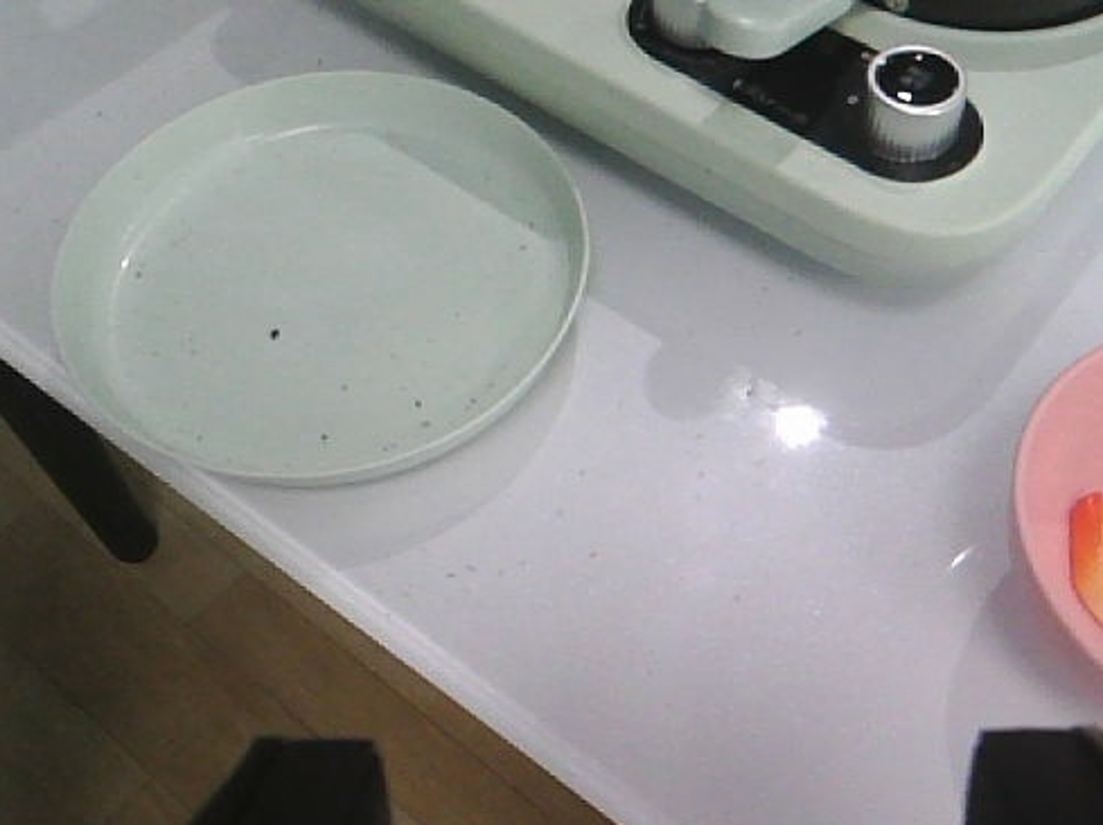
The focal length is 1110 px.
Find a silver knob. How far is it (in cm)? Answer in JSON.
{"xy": [914, 80], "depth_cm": 35.0}
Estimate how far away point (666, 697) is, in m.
0.336
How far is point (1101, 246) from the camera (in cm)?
41.9
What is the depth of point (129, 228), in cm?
41.3
